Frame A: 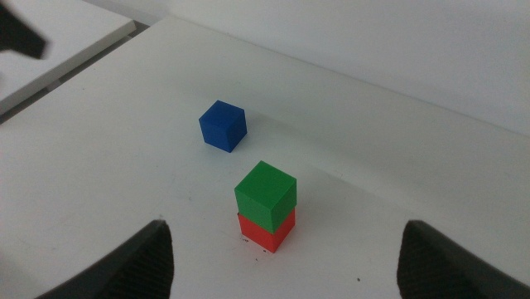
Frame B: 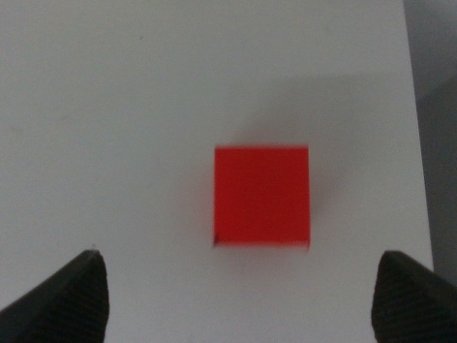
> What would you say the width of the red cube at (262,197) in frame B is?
~4.9 cm
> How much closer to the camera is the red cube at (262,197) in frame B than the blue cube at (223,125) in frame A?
31.1 cm
